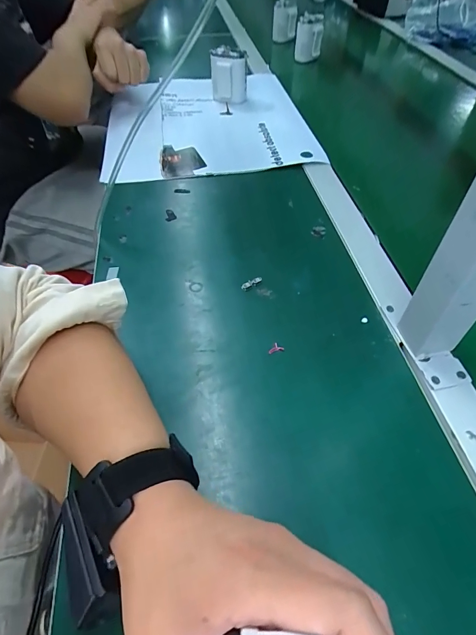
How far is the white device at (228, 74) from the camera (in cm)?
68.1
